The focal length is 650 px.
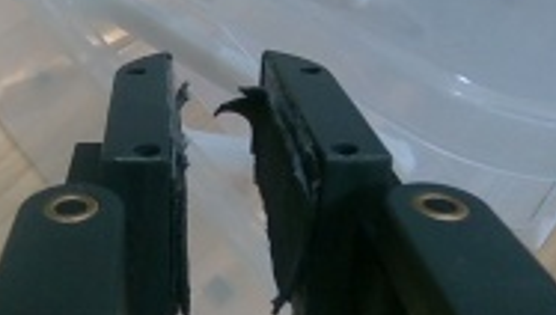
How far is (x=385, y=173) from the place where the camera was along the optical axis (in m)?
0.09

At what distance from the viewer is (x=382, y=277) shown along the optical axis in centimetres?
8.2

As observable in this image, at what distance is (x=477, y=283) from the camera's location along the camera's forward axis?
68 mm

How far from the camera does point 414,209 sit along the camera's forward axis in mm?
79

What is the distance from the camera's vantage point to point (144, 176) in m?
0.08

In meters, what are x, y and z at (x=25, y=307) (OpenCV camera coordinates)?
(-0.023, 0.014, 0.058)

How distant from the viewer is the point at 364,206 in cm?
8.6

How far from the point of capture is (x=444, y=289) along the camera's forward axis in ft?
0.22

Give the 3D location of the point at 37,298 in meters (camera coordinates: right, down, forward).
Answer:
(-0.023, 0.013, 0.059)

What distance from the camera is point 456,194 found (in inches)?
3.28

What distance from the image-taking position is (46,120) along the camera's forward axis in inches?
9.50
